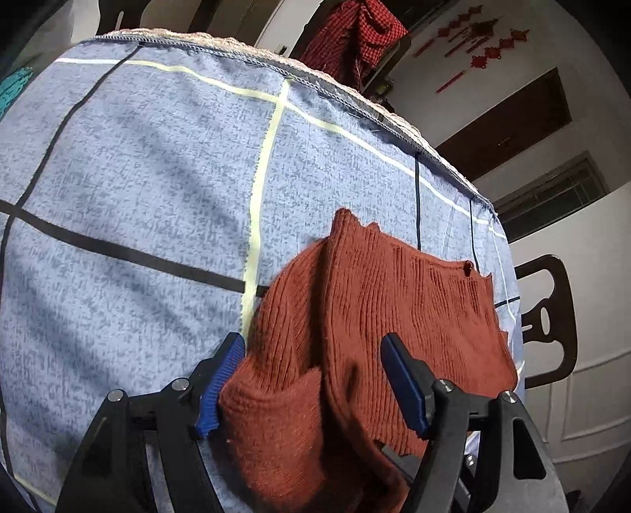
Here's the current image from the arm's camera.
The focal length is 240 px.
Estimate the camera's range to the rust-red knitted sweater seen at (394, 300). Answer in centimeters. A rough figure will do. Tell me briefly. The rust-red knitted sweater seen at (394, 300) appears at a camera distance of 16 centimeters.
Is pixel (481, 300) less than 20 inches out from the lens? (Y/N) Y
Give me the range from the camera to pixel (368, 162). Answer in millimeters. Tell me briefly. From where the picture was taken, pixel (368, 162) is about 199 millimeters away.
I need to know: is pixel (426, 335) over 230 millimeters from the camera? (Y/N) N
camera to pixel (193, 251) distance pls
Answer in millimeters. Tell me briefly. The range from the camera to pixel (193, 251) is 111 millimeters.
